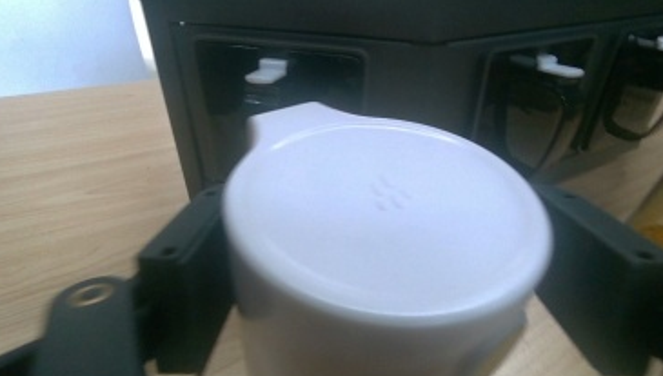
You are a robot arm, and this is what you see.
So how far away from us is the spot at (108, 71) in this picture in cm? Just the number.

161.2

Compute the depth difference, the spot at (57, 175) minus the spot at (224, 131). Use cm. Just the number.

6.8

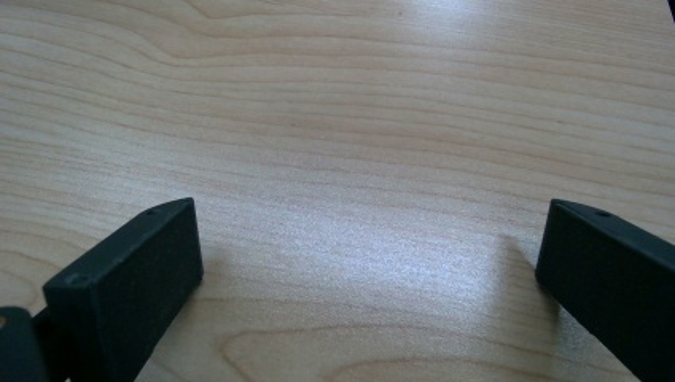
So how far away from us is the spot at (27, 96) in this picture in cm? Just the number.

15.8

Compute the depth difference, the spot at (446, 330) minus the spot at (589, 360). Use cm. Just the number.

2.2

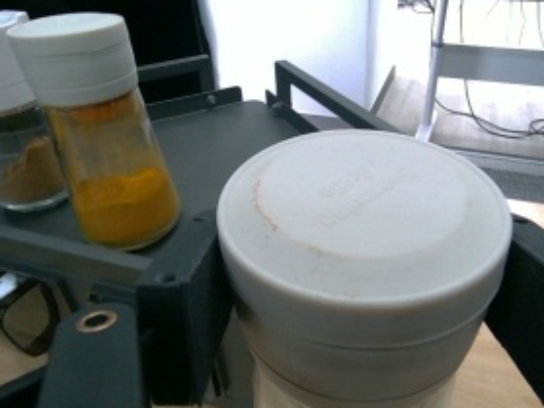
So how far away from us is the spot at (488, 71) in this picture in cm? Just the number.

172.7

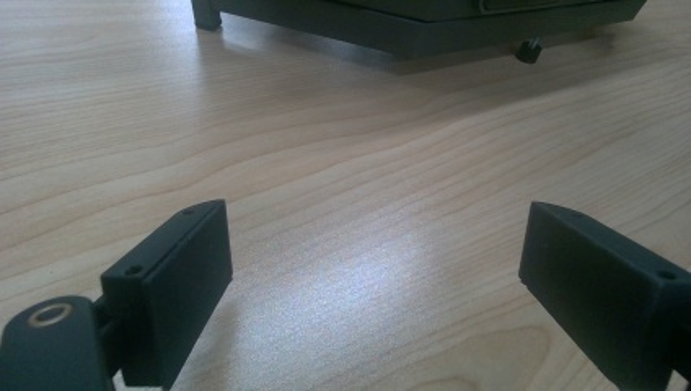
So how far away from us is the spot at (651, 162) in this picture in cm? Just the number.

21.3

